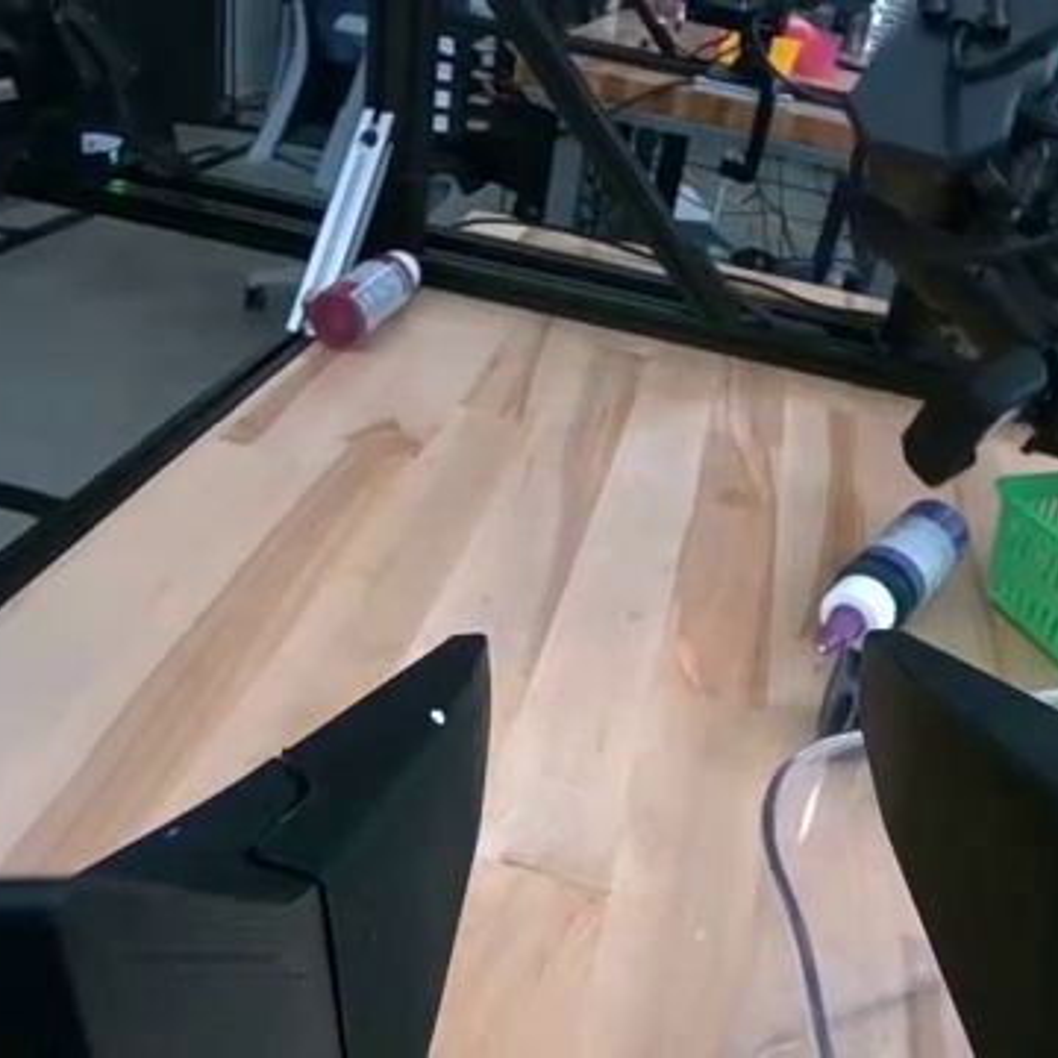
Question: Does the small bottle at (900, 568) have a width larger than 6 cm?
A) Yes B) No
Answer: B)

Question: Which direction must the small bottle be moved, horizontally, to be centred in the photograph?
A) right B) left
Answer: B)

